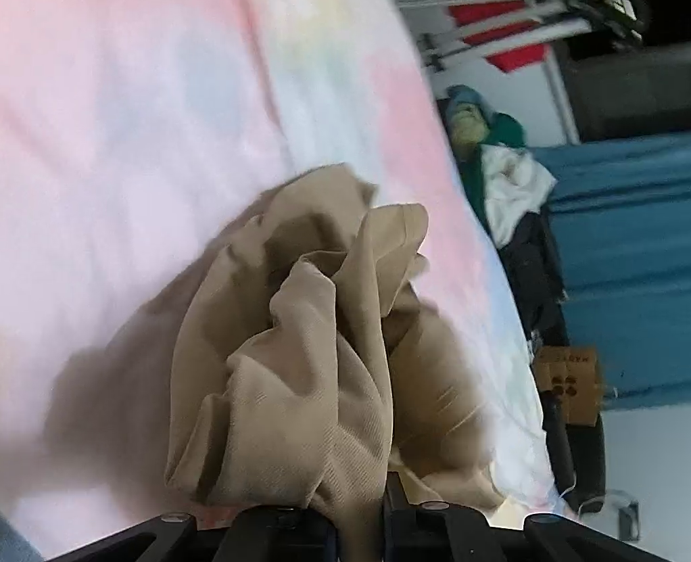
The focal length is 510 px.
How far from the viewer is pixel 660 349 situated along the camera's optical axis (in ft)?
6.378

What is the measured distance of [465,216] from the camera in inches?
30.54

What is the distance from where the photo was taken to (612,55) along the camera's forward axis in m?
1.613

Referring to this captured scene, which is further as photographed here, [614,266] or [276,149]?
[614,266]

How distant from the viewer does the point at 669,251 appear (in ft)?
5.693

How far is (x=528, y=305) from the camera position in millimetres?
1556

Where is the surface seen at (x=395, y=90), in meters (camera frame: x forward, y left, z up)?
(0.613, -0.062, 0.247)

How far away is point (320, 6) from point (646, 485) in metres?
2.137

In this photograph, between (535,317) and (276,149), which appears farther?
(535,317)

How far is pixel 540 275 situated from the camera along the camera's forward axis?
1.530 meters

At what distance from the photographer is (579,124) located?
172.9cm

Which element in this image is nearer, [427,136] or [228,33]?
[228,33]

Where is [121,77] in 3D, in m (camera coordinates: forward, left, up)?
(0.249, 0.125, 0.119)

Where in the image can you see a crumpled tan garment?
(316,350)

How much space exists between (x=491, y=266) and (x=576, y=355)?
1.347m

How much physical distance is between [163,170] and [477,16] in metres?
1.302

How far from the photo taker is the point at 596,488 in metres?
1.719

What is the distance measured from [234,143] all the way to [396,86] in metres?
0.352
